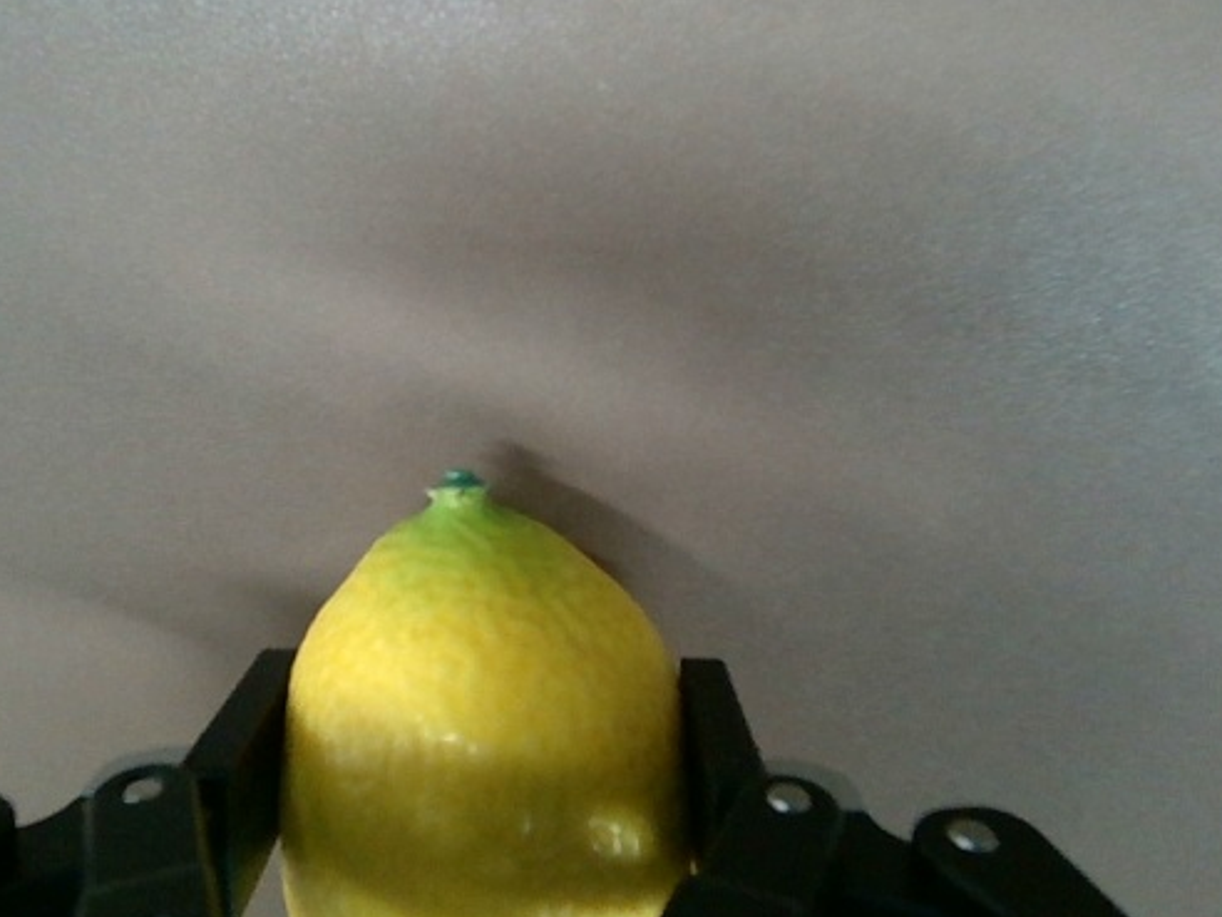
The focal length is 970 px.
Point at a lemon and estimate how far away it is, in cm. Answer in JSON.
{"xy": [485, 726], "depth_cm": 12.4}
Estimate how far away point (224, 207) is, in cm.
15.6
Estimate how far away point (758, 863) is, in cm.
10.1
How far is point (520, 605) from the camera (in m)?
0.136
